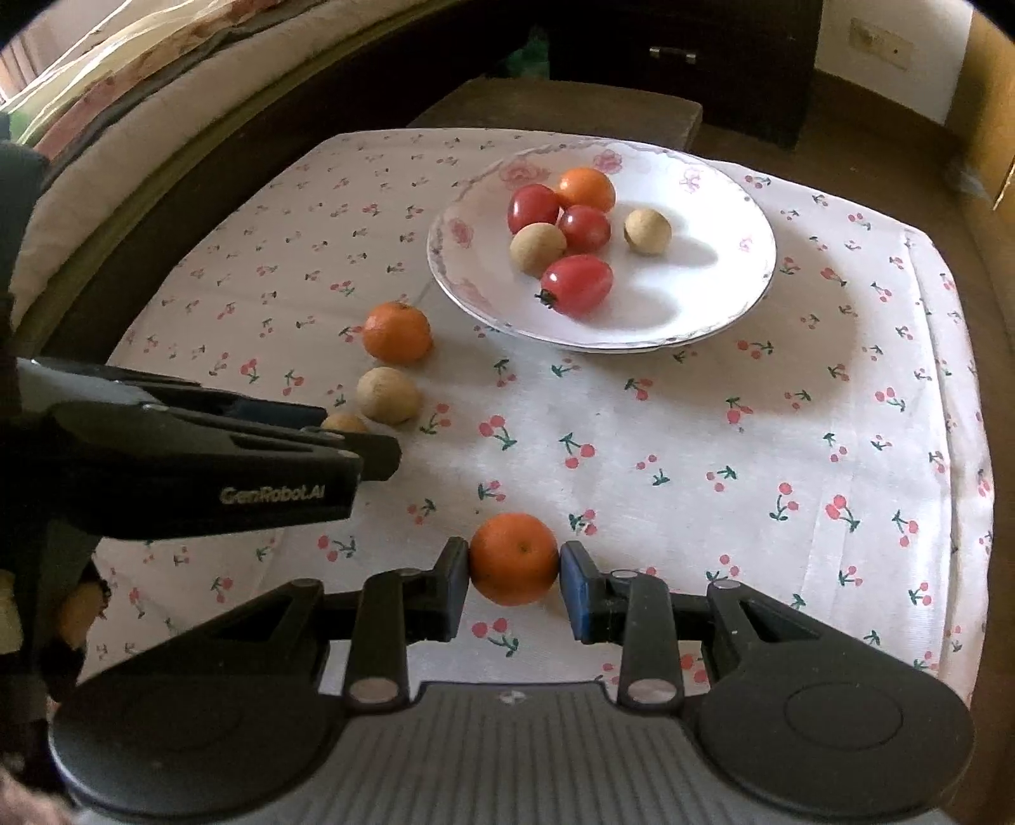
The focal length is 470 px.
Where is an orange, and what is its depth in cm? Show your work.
Position in the image: (512, 551)
Edge pixels: (514, 513), (514, 605)
Size in pixels = 605 - 513 = 92 px
Physical size ~ 2.9 cm
Distance from the camera = focal length * physical size / size in pixels = 470 * 2.9 / 92 = 14.8 cm
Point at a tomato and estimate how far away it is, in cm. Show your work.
Position in the image: (576, 285)
Edge pixels: (547, 267), (602, 299)
Size in pixels = sqrt((602 - 547)**2 + (299 - 267)**2) = 64 px
Physical size ~ 3.1 cm
Distance from the camera = focal length * physical size / size in pixels = 470 * 3.1 / 64 = 22.8 cm
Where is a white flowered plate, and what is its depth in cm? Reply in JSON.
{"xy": [713, 273], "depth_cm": 22.9}
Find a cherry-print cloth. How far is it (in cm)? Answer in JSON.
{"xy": [805, 454], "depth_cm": 18.6}
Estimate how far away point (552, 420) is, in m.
0.214
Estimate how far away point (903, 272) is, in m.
0.222
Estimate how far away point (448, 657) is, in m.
0.173
